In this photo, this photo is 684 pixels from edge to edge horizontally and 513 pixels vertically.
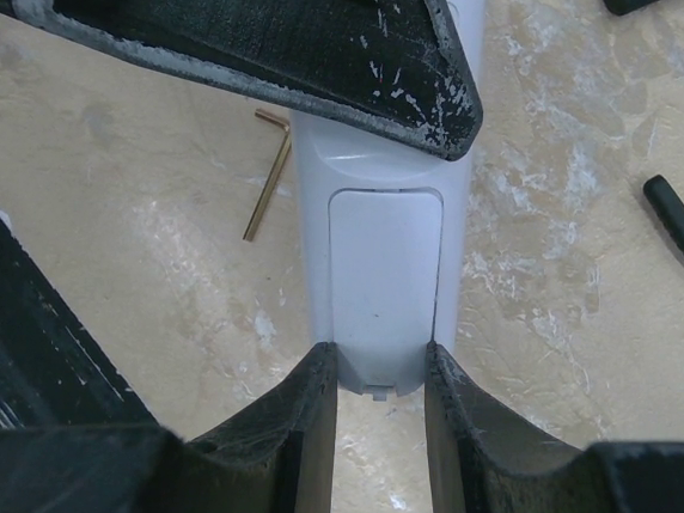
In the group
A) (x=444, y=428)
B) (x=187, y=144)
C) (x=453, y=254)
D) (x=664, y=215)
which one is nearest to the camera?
(x=444, y=428)

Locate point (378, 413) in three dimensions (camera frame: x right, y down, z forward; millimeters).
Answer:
(18, 77, 254)

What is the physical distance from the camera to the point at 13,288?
279 mm

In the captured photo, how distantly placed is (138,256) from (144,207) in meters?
0.025

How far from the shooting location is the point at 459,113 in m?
0.106

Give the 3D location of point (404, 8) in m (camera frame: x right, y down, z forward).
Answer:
(0.012, -0.046, 0.096)

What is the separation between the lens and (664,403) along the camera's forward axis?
0.236m

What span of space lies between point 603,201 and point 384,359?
0.160 metres

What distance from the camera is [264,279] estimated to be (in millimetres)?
261

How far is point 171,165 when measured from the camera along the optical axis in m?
0.266

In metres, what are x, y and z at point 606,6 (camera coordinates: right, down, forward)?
(0.126, -0.120, 0.237)

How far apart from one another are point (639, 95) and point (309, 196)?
19.5 centimetres

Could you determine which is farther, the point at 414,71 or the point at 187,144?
the point at 187,144

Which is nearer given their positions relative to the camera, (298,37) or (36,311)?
(298,37)

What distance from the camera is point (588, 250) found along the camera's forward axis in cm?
24.1

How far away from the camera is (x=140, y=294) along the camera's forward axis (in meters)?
0.269

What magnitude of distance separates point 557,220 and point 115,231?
8.60 inches

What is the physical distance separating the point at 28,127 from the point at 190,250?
10.4cm

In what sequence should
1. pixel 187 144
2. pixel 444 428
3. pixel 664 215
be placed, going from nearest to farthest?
pixel 444 428 < pixel 664 215 < pixel 187 144

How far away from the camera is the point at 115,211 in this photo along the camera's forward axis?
0.270m

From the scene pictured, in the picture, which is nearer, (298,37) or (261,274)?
(298,37)

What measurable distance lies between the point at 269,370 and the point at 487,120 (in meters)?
0.162

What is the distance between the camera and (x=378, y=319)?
13.8cm
